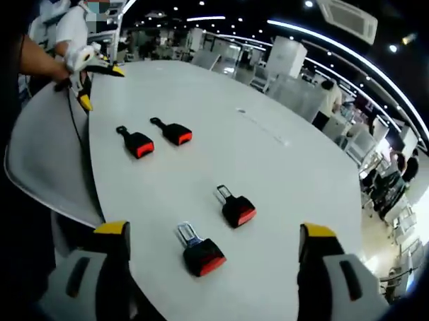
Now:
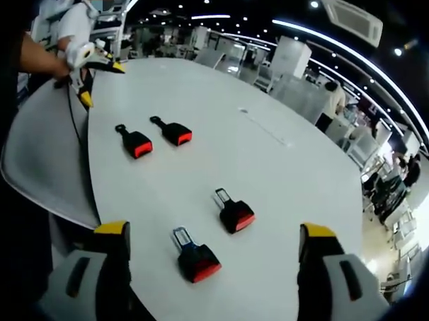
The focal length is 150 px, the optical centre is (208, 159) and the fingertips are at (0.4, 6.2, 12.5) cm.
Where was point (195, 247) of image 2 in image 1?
[199, 242]
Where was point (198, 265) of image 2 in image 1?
[203, 259]
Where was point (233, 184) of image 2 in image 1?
[234, 181]
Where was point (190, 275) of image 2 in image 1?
[195, 269]
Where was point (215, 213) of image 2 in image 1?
[217, 208]
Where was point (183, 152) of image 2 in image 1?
[184, 151]
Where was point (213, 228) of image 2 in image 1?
[216, 223]
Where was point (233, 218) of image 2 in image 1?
[235, 213]
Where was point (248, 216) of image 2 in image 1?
[249, 210]
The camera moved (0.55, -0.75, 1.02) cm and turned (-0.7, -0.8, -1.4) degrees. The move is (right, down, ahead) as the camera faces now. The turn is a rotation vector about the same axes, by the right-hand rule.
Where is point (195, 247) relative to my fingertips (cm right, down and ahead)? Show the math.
In image 1: (199, 242)
Lens distortion: too large to triangulate
Depth ≈ 18.8 cm
Right of the camera ≈ -1.9 cm
Down from the camera ≈ 12.6 cm
Offset = (right, down, depth) - fingertips = (-1.9, 12.6, 18.8) - (0.4, 6.2, 12.5) = (-2.3, 6.4, 6.3) cm
Between the fingers? no
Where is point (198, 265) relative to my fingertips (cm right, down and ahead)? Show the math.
In image 1: (203, 259)
Lens distortion: too large to triangulate
Depth ≈ 15.9 cm
Right of the camera ≈ -1.2 cm
Down from the camera ≈ 13.7 cm
Offset = (right, down, depth) - fingertips = (-1.2, 13.7, 15.9) - (0.4, 6.2, 12.5) = (-1.6, 7.5, 3.4) cm
Between the fingers? no
